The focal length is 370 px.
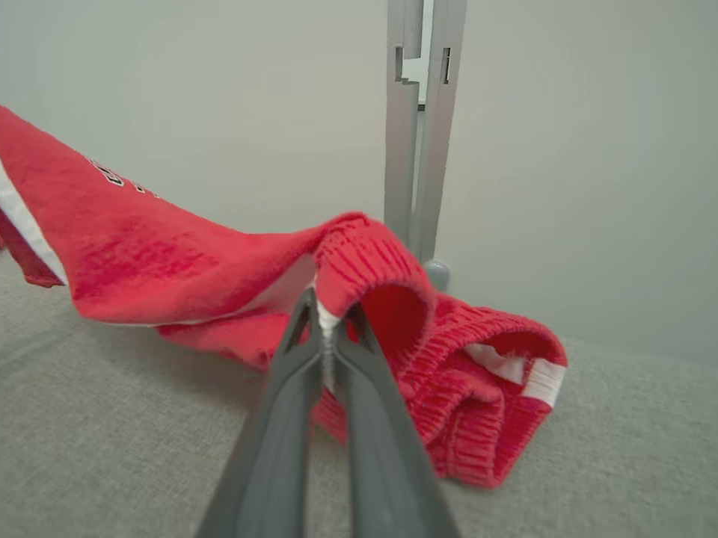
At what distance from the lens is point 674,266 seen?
17.63 inches

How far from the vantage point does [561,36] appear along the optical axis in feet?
1.205

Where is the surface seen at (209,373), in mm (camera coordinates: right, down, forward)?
(-87, 61, 205)

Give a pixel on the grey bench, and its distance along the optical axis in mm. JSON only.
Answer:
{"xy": [61, 448], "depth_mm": 159}

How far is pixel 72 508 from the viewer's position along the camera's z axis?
0.453 ft

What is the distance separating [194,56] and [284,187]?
0.221 m

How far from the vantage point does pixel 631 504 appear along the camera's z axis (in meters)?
0.162

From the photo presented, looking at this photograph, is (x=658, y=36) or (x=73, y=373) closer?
(x=73, y=373)

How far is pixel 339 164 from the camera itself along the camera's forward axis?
51.1cm

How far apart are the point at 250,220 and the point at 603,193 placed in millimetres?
484

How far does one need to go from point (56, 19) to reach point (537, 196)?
75.7 centimetres

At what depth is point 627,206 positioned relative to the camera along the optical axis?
43.0 centimetres

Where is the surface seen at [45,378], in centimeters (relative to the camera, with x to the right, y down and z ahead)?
(-18.5, 6.6, 19.4)

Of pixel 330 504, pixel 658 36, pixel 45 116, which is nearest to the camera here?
pixel 330 504

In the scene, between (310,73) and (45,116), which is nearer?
(310,73)

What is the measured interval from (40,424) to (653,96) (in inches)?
21.54

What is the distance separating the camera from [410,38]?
1.332 ft

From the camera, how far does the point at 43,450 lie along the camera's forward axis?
0.158 meters
